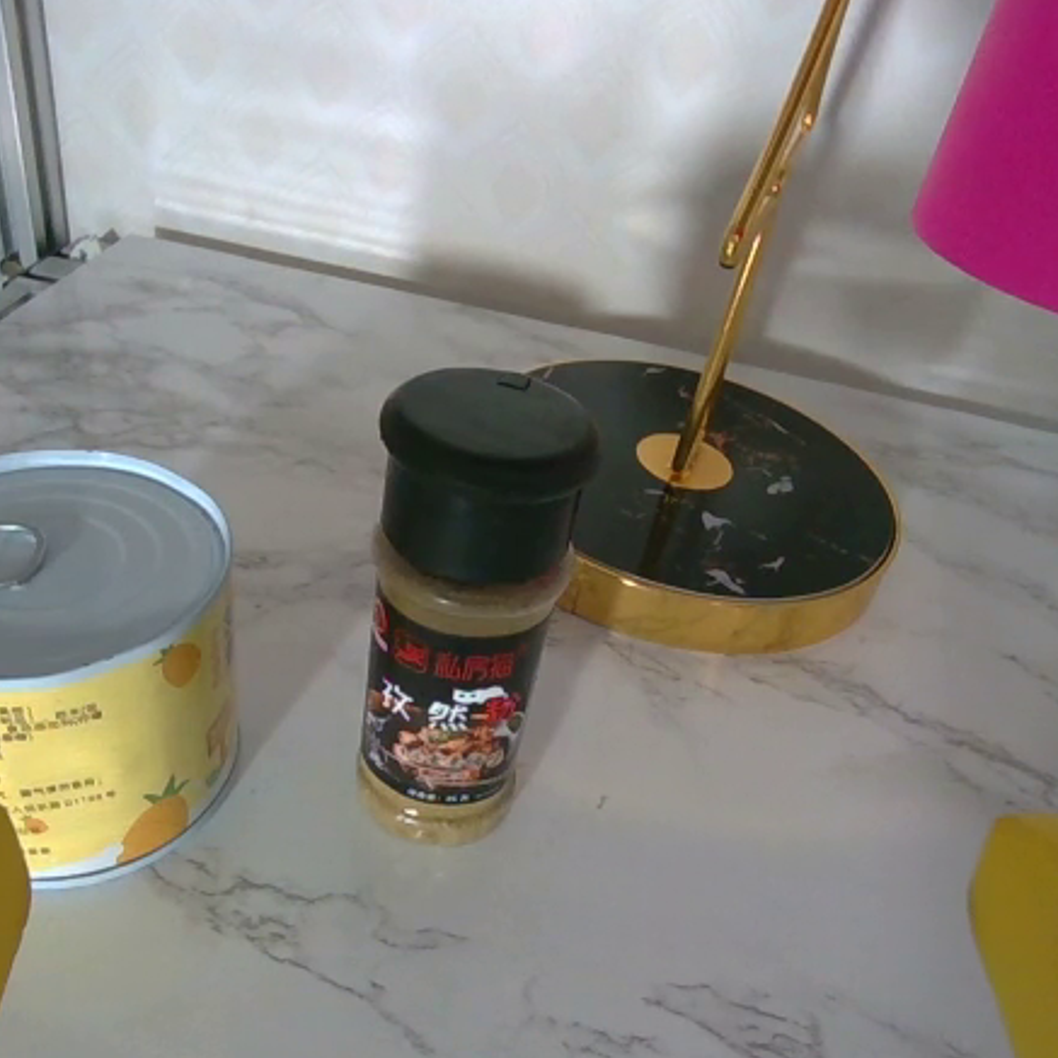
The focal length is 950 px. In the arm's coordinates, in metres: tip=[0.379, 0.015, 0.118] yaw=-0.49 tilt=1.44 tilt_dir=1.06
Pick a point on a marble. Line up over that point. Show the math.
Marble: at (703, 947)
Where the gripper would land: below the picture
Gap right in the picture ≈ 0.063 m
Gap up in the picture ≈ 0.060 m
Picture right, in the arm's axes = (cos(yaw), sin(yaw)) = (cos(-0.49), sin(-0.49)) = (0.882, -0.471)
Picture up, in the arm's axes = (-sin(yaw), cos(yaw)) = (0.471, 0.882)
Move = gap right × picture right + gap up × picture up = 0.063 × (0.882, -0.471) + 0.060 × (0.471, 0.882) = (0.084, 0.023) m
Target = tip + move = (0.379, 0.015) + (0.084, 0.023) = (0.463, 0.038) m
Distance to move = √(0.084² + 0.023²) = 0.087 m
Lined up already (within 0.02 m)? 0.087 ≥ 0.02, so no
